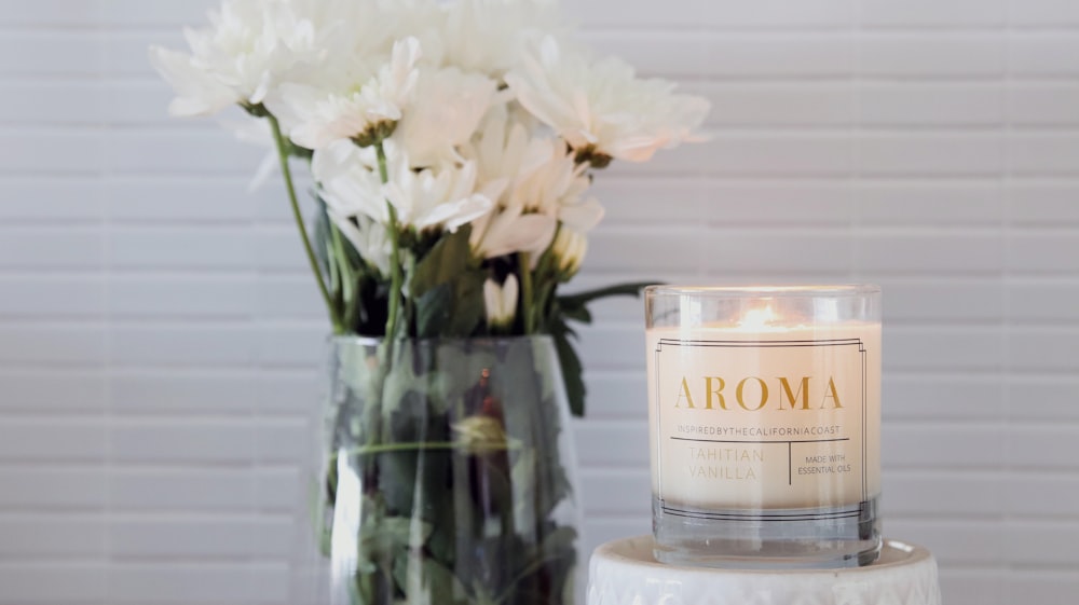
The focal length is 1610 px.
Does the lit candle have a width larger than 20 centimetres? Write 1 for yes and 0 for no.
0
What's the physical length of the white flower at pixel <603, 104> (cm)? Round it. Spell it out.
Seven centimetres
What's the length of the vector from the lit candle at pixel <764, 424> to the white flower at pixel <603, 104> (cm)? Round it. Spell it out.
Fourteen centimetres
